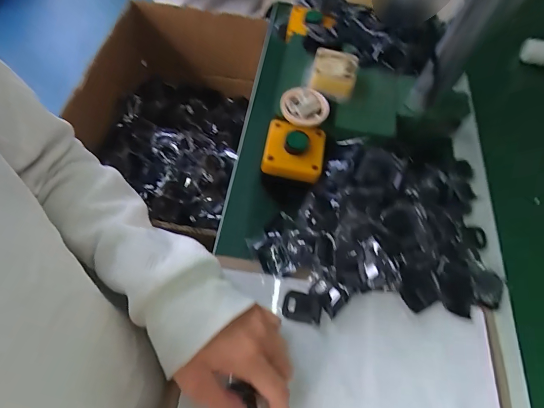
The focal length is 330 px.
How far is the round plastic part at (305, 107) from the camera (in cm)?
40.2
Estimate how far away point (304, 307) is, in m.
0.34
